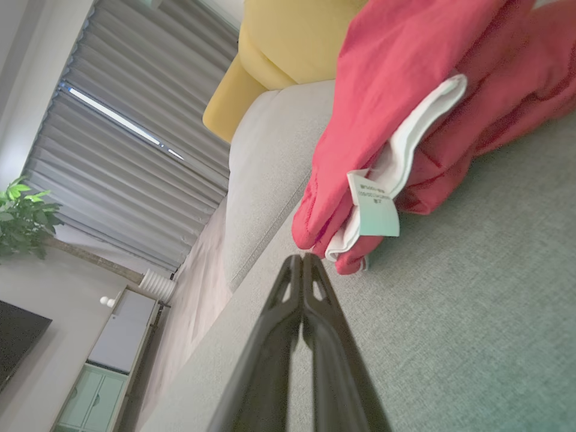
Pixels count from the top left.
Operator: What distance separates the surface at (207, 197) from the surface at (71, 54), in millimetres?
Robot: 1947 mm
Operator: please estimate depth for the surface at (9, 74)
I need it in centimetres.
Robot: 289.4 cm
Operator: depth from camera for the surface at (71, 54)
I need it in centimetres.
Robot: 307.4 cm
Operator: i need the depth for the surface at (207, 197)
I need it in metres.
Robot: 3.803 m
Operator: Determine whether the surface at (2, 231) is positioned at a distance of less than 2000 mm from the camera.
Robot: no
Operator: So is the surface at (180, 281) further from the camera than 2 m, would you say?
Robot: yes
